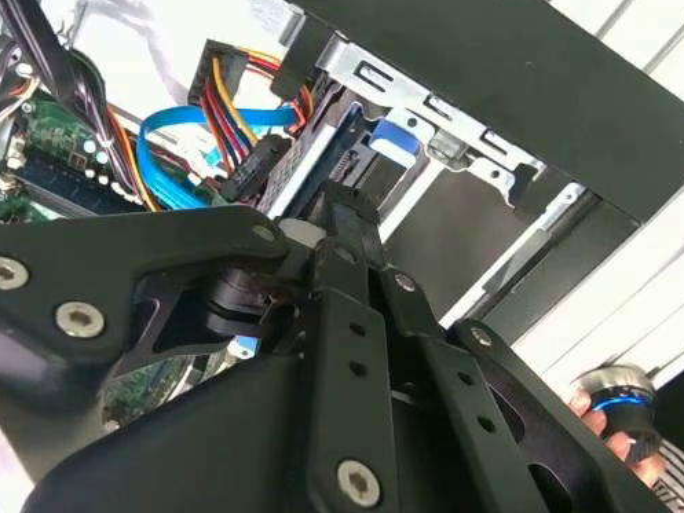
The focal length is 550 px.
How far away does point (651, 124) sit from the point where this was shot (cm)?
17.0 cm
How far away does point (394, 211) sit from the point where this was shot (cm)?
20.8 cm
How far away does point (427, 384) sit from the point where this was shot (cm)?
10.1 cm
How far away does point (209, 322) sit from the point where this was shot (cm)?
11.1 cm
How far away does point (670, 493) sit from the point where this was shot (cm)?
53.6 cm
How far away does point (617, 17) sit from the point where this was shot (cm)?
32.2 cm
